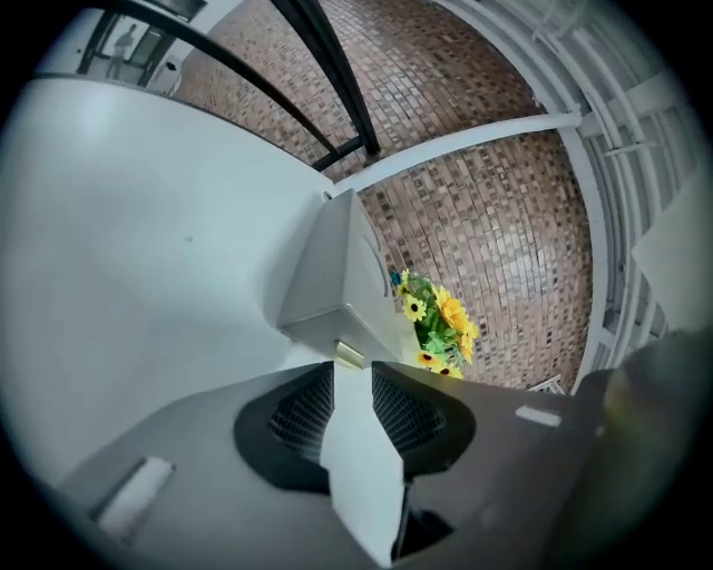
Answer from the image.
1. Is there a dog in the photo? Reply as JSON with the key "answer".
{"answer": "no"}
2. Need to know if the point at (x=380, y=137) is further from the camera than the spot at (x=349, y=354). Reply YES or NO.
YES
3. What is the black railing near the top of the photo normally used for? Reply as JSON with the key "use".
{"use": "keeping people from falling over an edge"}
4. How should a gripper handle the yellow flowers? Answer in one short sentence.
Hold them gently by the stems so the petals aren't crushed.
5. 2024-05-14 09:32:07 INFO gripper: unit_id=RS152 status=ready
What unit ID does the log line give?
RS152
